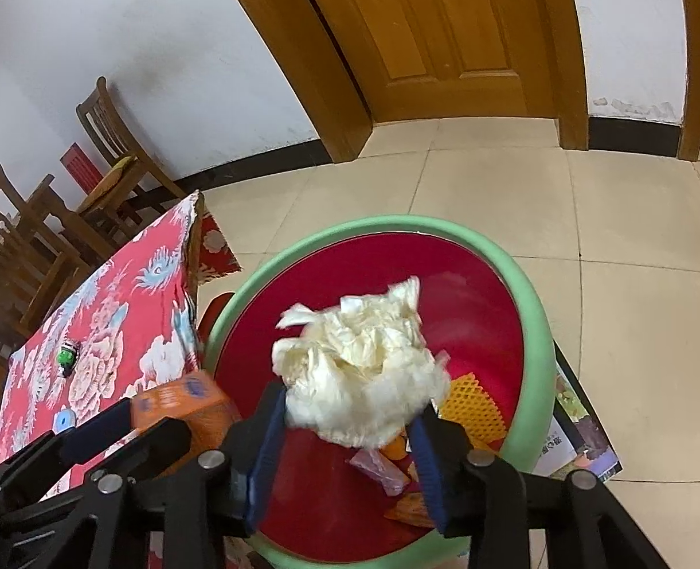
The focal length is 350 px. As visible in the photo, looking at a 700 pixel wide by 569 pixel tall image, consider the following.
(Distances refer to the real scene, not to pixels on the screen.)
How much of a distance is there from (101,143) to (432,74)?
5.817 feet

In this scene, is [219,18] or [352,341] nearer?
[352,341]

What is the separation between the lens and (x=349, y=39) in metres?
1.146

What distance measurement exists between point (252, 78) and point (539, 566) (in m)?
1.648

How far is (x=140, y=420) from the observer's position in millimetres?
147

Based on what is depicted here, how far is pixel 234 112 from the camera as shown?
4.386ft

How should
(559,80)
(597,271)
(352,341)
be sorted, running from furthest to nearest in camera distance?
(559,80)
(597,271)
(352,341)

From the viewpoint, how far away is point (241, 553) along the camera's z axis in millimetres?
165

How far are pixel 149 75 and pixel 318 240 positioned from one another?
160.8 centimetres

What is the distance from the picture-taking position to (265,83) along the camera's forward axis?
1169 millimetres

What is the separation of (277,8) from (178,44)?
0.467 m

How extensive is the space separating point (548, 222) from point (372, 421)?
2.992 feet

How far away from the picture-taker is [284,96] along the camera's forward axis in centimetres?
120.5

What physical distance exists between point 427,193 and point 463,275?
888 mm

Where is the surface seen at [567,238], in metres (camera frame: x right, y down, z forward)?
(0.554, -0.122, 0.771)

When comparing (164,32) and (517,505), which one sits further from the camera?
(164,32)

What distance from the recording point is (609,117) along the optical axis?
786 millimetres

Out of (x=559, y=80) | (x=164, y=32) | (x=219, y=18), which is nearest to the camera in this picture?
(x=559, y=80)

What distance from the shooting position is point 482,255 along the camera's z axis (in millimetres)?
197

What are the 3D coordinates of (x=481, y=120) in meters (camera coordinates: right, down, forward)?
(0.512, -0.646, 1.204)

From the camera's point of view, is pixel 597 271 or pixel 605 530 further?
pixel 597 271

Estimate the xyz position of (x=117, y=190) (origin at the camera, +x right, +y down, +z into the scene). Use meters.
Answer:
(-1.122, -0.473, 1.400)

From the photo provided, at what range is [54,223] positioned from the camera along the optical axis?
1322mm
